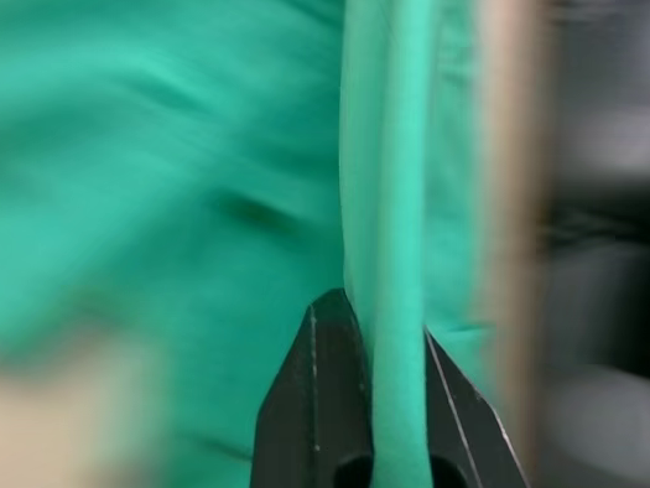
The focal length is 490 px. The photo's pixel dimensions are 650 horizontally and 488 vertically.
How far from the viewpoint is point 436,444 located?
5.8 centimetres

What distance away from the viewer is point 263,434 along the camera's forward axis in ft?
0.197

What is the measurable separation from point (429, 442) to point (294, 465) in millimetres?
16

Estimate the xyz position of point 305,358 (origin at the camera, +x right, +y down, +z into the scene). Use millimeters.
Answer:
(-3, 16, 68)

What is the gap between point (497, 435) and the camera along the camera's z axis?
6.0cm

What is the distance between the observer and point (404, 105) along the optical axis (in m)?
0.069

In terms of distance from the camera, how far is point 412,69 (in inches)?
2.76

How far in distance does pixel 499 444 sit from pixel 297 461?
0.025 metres

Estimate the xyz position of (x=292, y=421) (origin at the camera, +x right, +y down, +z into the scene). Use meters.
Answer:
(-0.004, 0.023, 0.061)

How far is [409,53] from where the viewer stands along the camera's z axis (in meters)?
0.071

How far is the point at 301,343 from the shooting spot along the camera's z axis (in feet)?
0.232

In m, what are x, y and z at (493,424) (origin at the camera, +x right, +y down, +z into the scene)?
(0.021, 0.023, 0.062)

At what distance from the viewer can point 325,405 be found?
6.2cm

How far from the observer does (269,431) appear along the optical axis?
0.060m
